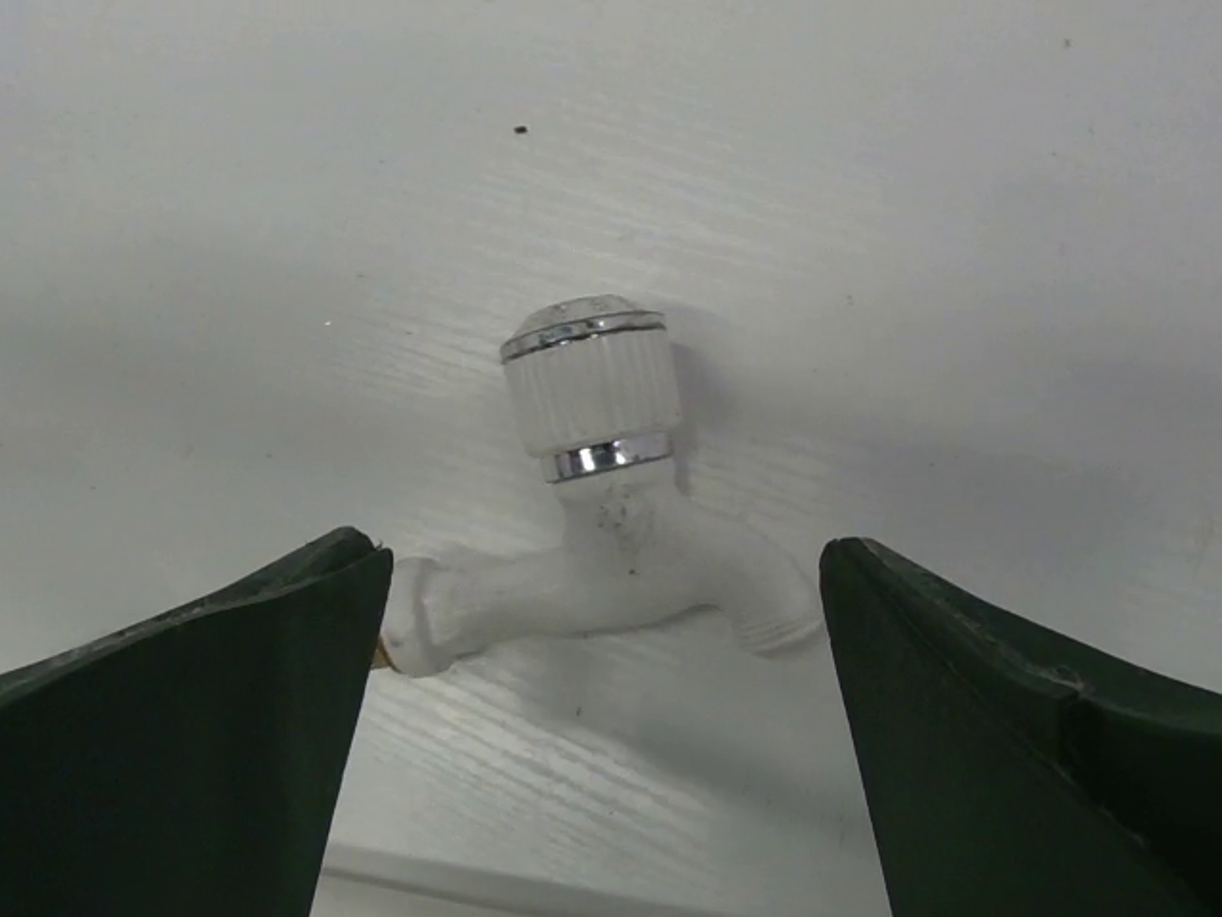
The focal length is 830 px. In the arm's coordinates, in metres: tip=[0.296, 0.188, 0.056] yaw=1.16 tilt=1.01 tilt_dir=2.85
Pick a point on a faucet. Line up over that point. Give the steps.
Faucet: pixel (653, 558)
Going straight down, the gripper lands at: (632, 557)
Error right in the image ≈ 0.004 m
Error up in the image ≈ 0.000 m
Image right, in the arm's axes = (cos(yaw), sin(yaw)) = (cos(1.16), sin(1.16)) = (0.399, 0.917)
Image up, in the arm's axes = (-sin(yaw), cos(yaw)) = (-0.917, 0.399)
Move = error right * image right + error up * image up = 0.004 * (0.399, 0.917) + 0.000 * (-0.917, 0.399) = (0.002, 0.004) m
New position = tip + move = (0.296, 0.188) + (0.002, 0.004) = (0.298, 0.192) m
Distance to move = sqrt(0.002^2 + 0.004^2) = 0.004 m
Lined up before the move (within 0.02 m)? 0.004 < 0.02, so yes
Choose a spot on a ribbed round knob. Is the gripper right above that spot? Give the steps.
Ribbed round knob: pixel (585, 354)
Going straight down, the gripper lands at: (632, 557)
Error right in the image ≈ -0.009 m
Error up in the image ≈ 0.043 m
Image right, in the arm's axes = (cos(yaw), sin(yaw)) = (cos(1.16), sin(1.16)) = (0.399, 0.917)
Image up, in the arm's axes = (-sin(yaw), cos(yaw)) = (-0.917, 0.399)
Move = error right * image right + error up * image up = -0.009 * (0.399, 0.917) + 0.043 * (-0.917, 0.399) = (-0.043, 0.009) m
New position = tip + move = (0.296, 0.188) + (-0.043, 0.009) = (0.253, 0.197) m
Distance to move = sqrt((-0.043)^2 + 0.009^2) = 0.044 m
Lined up (within 0.02 m)? 0.044 >= 0.02, so no
